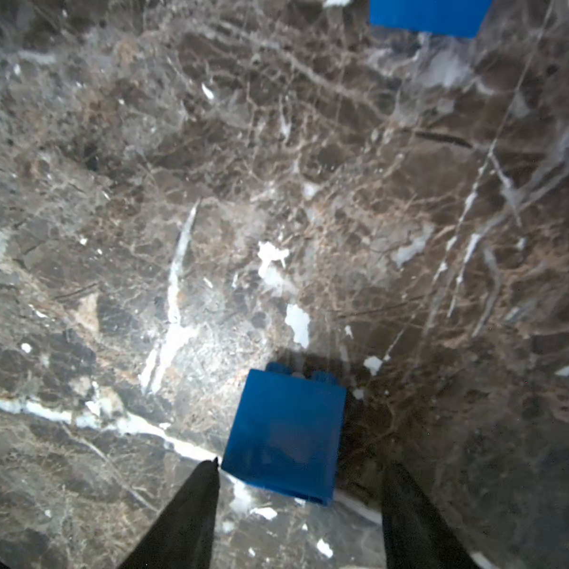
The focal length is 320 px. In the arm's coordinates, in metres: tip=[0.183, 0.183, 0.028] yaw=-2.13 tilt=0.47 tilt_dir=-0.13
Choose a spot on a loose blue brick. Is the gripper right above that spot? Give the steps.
Loose blue brick: at (284, 436)
Spot straight below the gripper: (298, 474)
Error right in the picture ≈ -0.004 m
Error up in the picture ≈ 0.012 m
Picture right, in the arm's axes = (cos(yaw), sin(yaw)) = (cos(-2.13), sin(-2.13)) = (-0.531, -0.848)
Picture up, in the arm's axes = (-sin(yaw), cos(yaw)) = (0.848, -0.531)
Move = error right × picture right + error up × picture up = -0.004 × (-0.531, -0.848) + 0.012 × (0.848, -0.531) = (0.012, -0.003) m
Goal = tip + move = (0.183, 0.183) + (0.012, -0.003) = (0.195, 0.180) m
Distance to move = √(0.012² + (-0.003)²) = 0.012 m
Lined up (within 0.02 m)? 0.012 < 0.02, so yes
